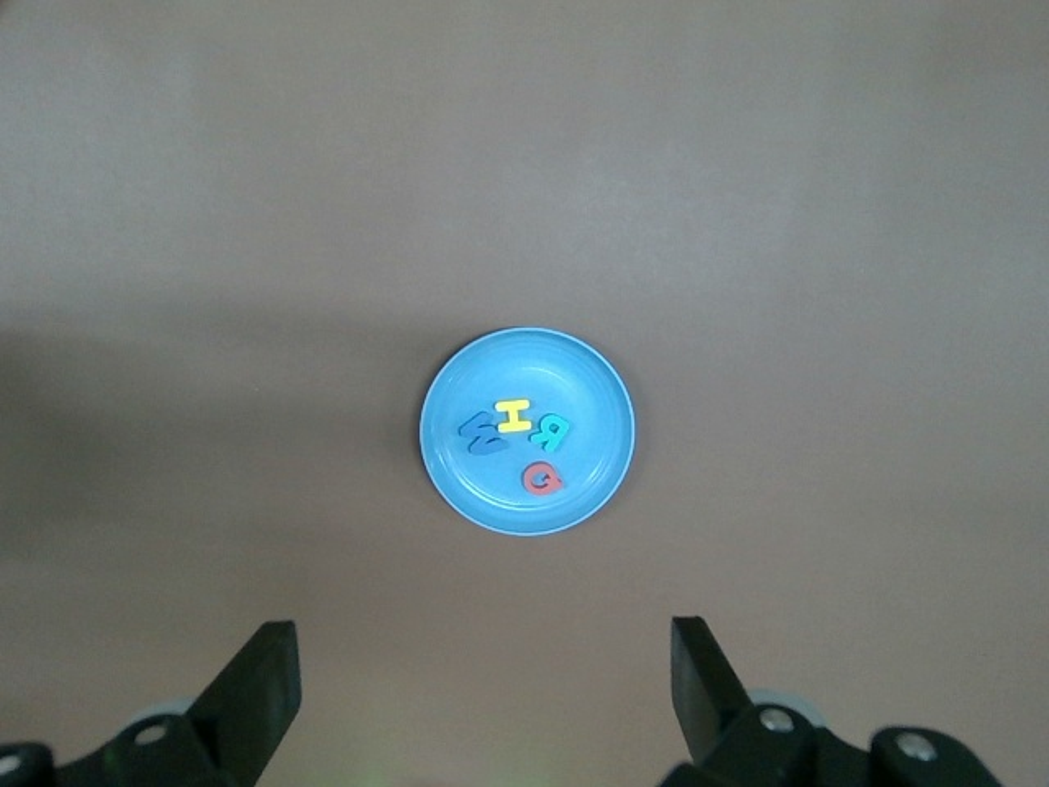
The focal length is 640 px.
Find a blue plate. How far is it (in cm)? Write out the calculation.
Pixel: (443, 459)
Endpoints: (418, 432), (635, 432)
Apparent size = 635 - 418 = 217 px
True size ≈ 19.8 cm
Depth = focal length · true size / apparent size = 640 · 19.8 / 217 = 58.4 cm
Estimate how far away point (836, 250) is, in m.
0.575
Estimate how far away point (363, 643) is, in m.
0.646
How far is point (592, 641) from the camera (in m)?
0.650
